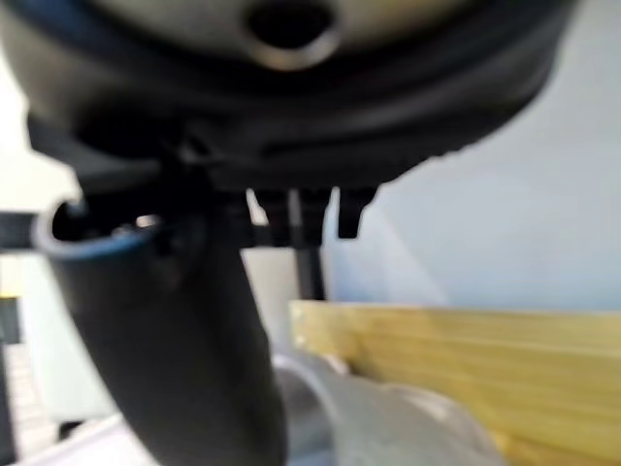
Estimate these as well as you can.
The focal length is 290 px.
1. please estimate depth for the spot at (x=506, y=83)
Answer in inches.
1.8
2. Estimate the camera's range to the spot at (x=452, y=431). Answer in inches.
6.0
3. I need to know which of the spot at (x=76, y=249) and the spot at (x=297, y=424) is farther from the camera.
spot at (x=297, y=424)
4. Tell me: the spot at (x=352, y=385) or the spot at (x=382, y=175), which is nearer the camera?
spot at (x=382, y=175)
5. Range to the spot at (x=258, y=220)? Answer in inches.
13.3
6. How much distance lies between the spot at (x=258, y=220) and the spot at (x=452, y=431), point to point? Answer in inches.
10.2
7. Now find how far the spot at (x=297, y=424) is from the spot at (x=76, y=249). Answer in inches.
3.9
